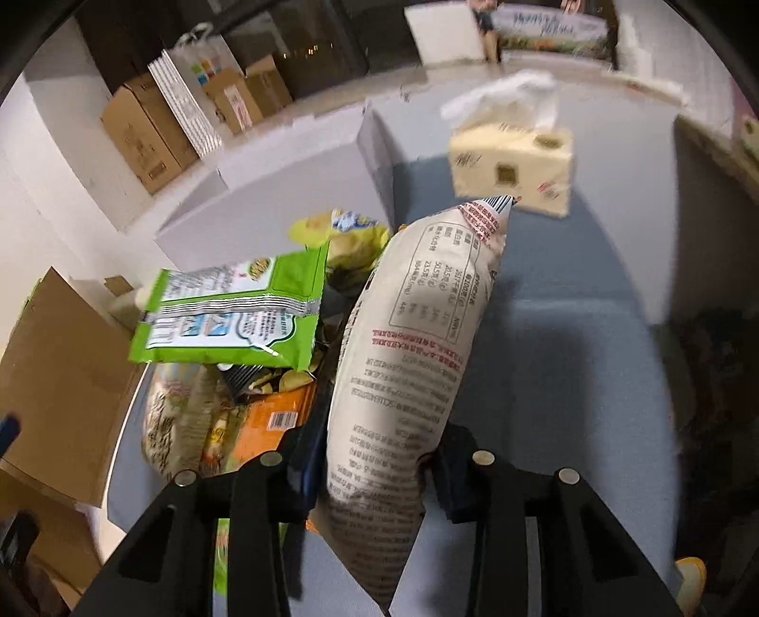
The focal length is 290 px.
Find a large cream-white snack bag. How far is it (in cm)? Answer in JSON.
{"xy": [417, 313], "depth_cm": 8.5}
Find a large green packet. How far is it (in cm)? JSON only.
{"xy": [254, 311], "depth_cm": 15.3}
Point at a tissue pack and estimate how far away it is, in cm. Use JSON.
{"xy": [494, 159], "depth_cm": 23.7}
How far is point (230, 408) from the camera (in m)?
0.22
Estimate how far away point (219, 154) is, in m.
0.49
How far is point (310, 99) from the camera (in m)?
0.59
